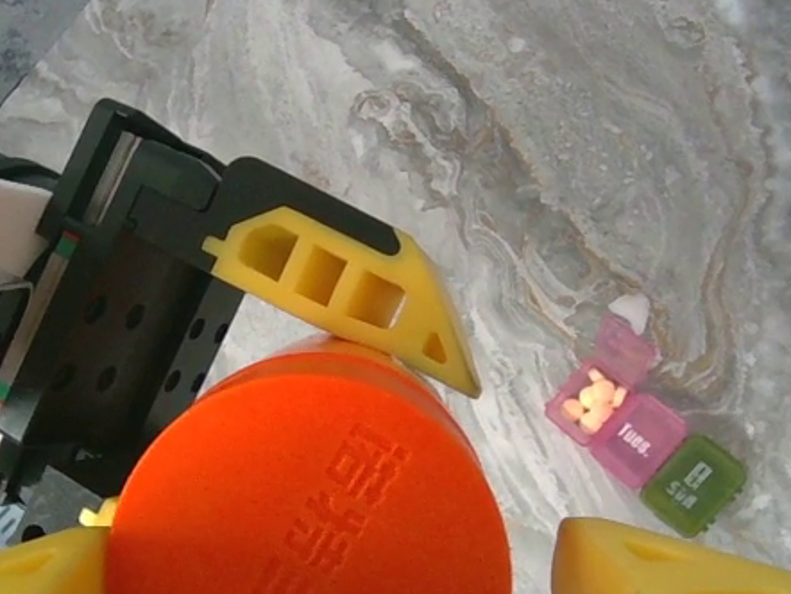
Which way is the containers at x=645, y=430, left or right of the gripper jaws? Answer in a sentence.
To reach the containers at x=645, y=430, the hand has to go right.
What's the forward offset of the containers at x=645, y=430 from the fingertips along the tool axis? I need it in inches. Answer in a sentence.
Measured along the approach axis, the fingertips are short of the containers at x=645, y=430 by 7.7 inches.
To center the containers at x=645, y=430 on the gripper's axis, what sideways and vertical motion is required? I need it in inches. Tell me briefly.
You'd move 5.7 inches right and 4.9 inches down.
